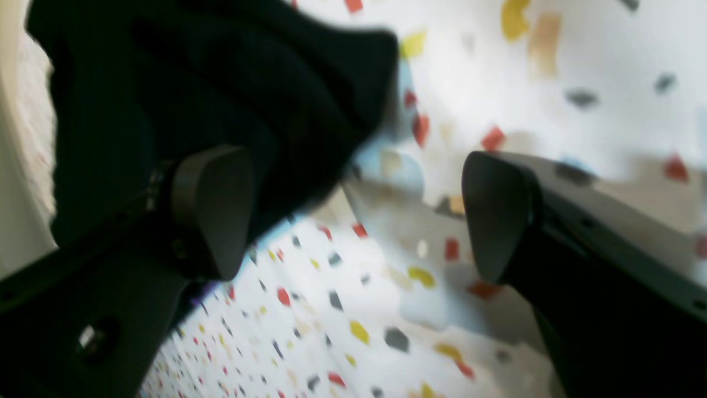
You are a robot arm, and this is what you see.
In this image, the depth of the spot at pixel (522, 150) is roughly 9.7 cm.
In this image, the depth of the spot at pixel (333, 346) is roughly 18.0 cm.
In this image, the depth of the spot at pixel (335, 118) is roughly 13.6 cm.
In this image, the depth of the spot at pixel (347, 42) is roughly 12.3 cm.
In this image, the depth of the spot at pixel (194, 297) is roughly 28.4 cm.
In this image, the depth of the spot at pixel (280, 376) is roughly 22.7 cm.
